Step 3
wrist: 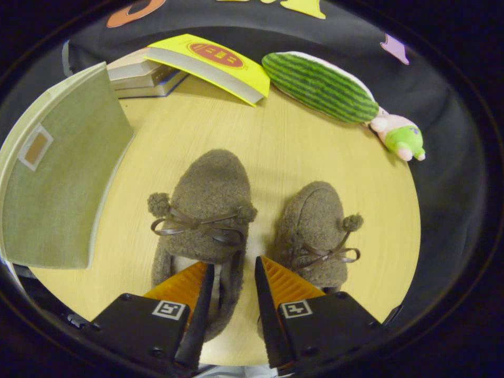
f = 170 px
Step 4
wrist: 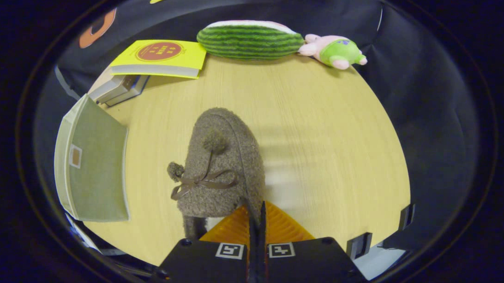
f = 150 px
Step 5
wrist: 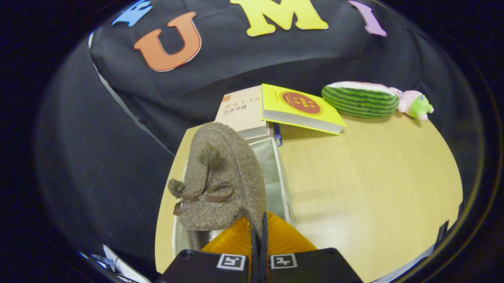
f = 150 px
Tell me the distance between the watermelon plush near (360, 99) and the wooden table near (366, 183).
294 mm

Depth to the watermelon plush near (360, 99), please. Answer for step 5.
369 mm

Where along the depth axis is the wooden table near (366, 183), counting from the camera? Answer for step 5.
287 mm

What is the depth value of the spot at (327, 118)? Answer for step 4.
283 mm

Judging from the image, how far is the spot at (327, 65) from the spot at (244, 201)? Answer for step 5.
697 mm

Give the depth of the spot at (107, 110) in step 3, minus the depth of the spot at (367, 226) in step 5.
-69 mm

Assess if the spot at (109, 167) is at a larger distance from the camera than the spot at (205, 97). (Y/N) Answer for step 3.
N

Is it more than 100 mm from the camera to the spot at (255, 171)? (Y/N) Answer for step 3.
Y

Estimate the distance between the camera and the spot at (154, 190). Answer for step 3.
204 mm

